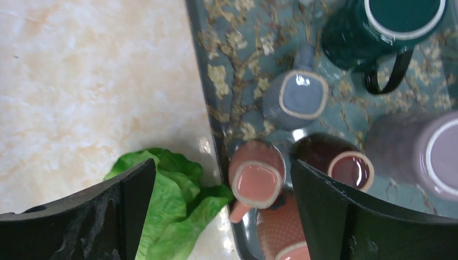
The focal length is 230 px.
If you guide a person facing the camera toward the dark green mug seen at 374,30 by clock directions, with 12 straight ahead, is it closer to 3 o'clock or 9 o'clock? Answer: 9 o'clock
Is the claim 'the handle seen at 403,58 is not on the right side of the photo' correct? Answer: No
